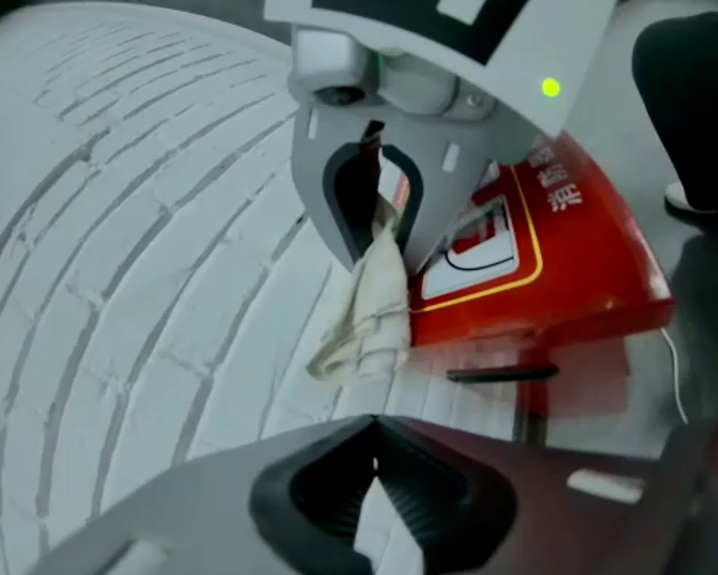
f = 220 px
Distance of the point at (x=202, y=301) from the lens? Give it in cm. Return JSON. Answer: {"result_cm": 18.4}
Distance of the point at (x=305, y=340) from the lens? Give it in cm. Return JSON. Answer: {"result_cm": 22.4}
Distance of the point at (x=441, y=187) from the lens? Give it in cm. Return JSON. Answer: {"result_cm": 9.5}
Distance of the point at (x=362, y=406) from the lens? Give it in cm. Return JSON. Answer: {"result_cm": 22.9}
